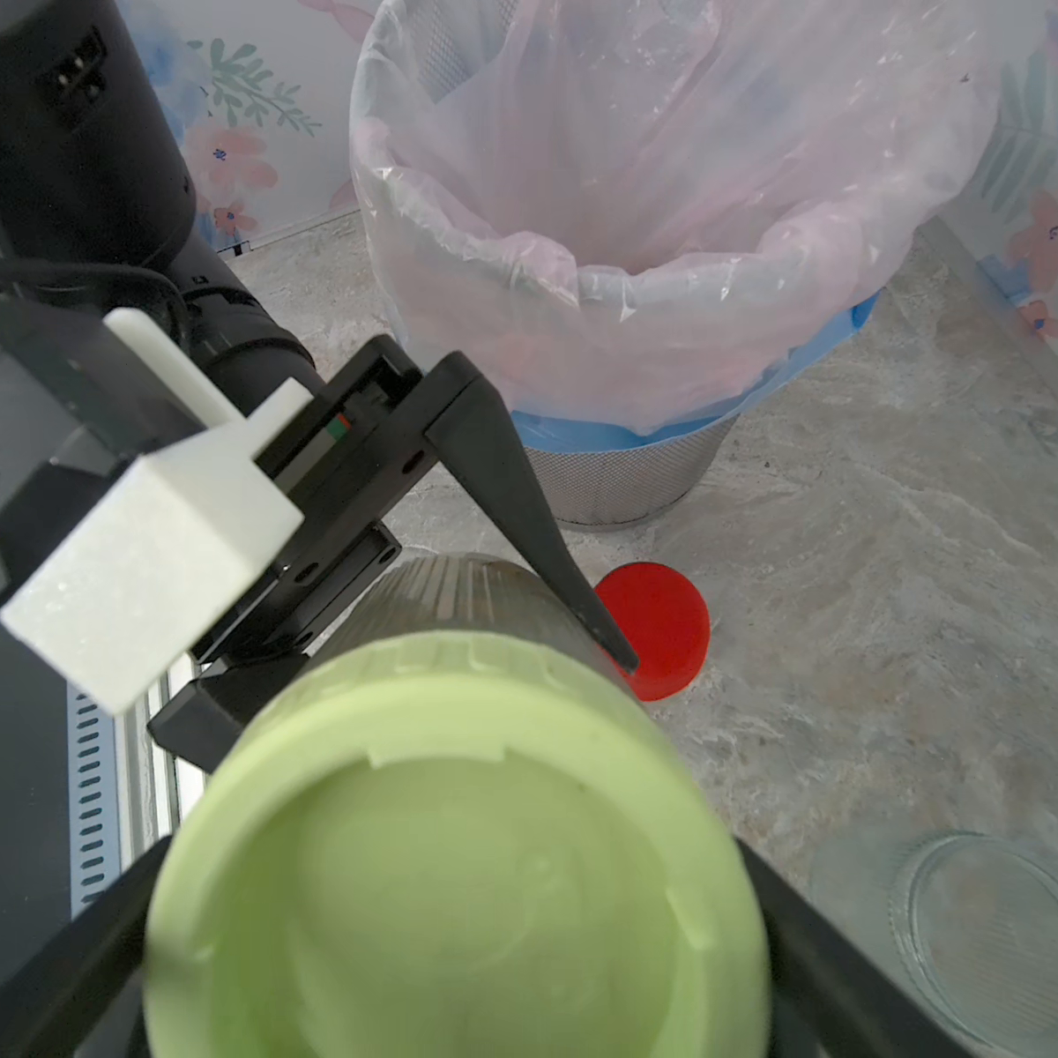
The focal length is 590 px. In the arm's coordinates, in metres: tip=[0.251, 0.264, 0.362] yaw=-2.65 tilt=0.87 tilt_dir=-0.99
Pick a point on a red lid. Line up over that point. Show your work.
Red lid: pixel (650, 597)
Spot straight below the gripper: (512, 818)
Error right in the image ≈ 0.083 m
Error up in the image ≈ 0.108 m
Image right, in the arm's axes = (cos(yaw), sin(yaw)) = (cos(-2.65), sin(-2.65)) = (-0.882, -0.472)
Image up, in the arm's axes = (-sin(yaw), cos(yaw)) = (0.472, -0.882)
Move = error right · image right + error up · image up = 0.083 · (-0.882, -0.472) + 0.108 · (0.472, -0.882) = (-0.022, -0.134) m
New position = tip + move = (0.251, 0.264) + (-0.022, -0.134) = (0.229, 0.130) m
Length of the move = √((-0.022)² + (-0.134)²) = 0.136 m
Lined up before moving (within 0.02 m)? 0.136 ≥ 0.02, so no
